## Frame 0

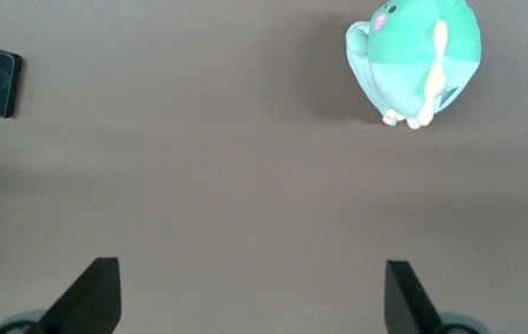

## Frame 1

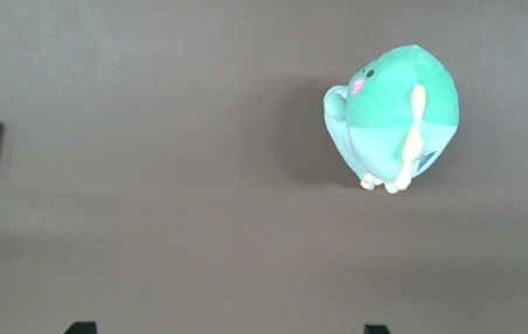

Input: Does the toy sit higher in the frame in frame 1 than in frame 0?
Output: No
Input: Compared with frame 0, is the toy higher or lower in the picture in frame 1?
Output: Lower
